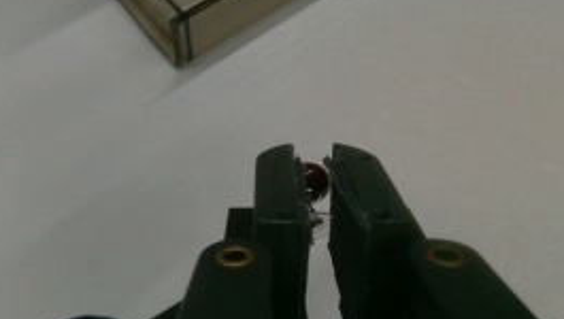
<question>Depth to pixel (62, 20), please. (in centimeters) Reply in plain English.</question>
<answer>From where the picture was taken, pixel (62, 20) is about 20.5 cm away.</answer>
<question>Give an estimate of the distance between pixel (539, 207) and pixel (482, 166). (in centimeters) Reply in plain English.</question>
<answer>The vector from pixel (539, 207) to pixel (482, 166) has a length of 2.6 cm.</answer>
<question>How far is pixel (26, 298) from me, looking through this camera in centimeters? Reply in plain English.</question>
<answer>Measured from the camera, pixel (26, 298) is 15.2 cm away.</answer>
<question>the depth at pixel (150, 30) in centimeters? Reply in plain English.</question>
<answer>From where the picture was taken, pixel (150, 30) is about 20.3 cm away.</answer>
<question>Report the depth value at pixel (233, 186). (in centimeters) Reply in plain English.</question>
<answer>From the lens, pixel (233, 186) is about 17.7 cm away.</answer>
